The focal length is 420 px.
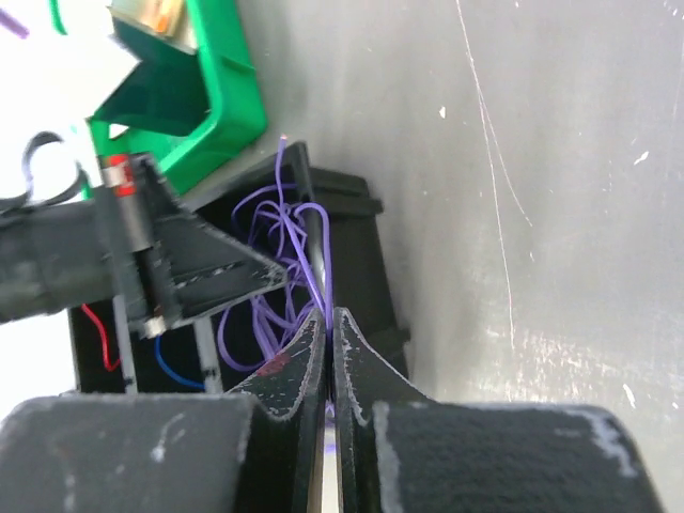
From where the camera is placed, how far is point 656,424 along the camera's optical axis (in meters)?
0.205

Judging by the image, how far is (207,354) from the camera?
0.291m

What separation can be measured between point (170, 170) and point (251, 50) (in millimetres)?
132

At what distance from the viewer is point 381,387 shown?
0.264 feet

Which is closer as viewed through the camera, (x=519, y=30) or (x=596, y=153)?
(x=596, y=153)

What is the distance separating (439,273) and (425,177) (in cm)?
6.3

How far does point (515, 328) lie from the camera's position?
24.4cm

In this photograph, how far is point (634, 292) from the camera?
0.209 meters

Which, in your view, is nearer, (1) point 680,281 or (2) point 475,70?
(1) point 680,281

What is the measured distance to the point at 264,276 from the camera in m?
0.280

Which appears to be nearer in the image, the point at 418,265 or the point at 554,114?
the point at 554,114

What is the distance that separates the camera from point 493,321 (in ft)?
0.829

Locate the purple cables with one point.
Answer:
(298, 242)

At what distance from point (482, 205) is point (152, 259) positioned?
194mm

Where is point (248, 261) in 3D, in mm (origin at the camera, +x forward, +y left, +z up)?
(273, 61, -1)

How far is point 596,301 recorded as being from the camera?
0.719 ft

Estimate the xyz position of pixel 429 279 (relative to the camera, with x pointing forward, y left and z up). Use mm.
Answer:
(277, -58, -13)

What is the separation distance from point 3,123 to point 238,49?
0.399m
